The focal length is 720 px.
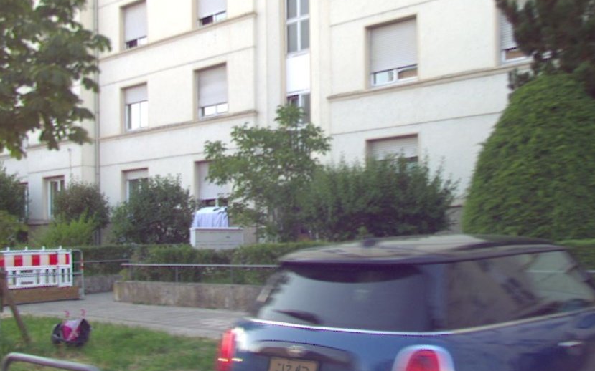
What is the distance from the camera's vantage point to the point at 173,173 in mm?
24720

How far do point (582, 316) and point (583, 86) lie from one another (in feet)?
25.9

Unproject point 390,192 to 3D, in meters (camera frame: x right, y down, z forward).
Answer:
(1.79, 0.14, 14.02)

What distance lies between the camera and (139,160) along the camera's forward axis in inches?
1021

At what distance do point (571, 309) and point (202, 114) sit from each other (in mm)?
21004

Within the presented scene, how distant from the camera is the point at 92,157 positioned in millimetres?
27550

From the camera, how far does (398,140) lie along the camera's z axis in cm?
1906

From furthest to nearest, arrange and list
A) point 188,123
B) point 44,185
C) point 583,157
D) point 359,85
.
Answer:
1. point 44,185
2. point 188,123
3. point 359,85
4. point 583,157

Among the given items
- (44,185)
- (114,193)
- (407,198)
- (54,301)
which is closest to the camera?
(407,198)

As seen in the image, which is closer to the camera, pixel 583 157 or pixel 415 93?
pixel 583 157

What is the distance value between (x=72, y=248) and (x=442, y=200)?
8.76 meters

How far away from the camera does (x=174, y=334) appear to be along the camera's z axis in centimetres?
977

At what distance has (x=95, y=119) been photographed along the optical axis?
29.8 feet

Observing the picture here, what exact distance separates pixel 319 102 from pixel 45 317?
11.1 metres

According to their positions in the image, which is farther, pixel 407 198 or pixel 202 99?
pixel 202 99

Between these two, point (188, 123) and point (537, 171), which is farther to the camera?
point (188, 123)

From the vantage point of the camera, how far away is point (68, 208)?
972 inches

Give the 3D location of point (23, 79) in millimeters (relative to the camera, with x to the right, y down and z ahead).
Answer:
(-3141, -1178, 8197)

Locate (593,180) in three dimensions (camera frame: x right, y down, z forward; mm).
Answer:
(4225, -50, 10393)

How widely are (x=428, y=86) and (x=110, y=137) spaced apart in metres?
13.5

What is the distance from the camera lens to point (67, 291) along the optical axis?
1523 centimetres

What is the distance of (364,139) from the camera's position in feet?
64.2

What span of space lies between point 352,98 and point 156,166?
868cm
